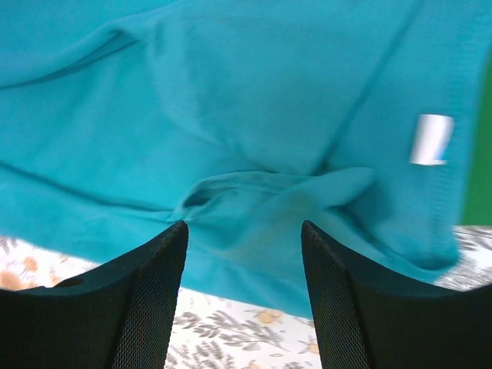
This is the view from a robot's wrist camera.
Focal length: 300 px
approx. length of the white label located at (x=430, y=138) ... 2.8 cm
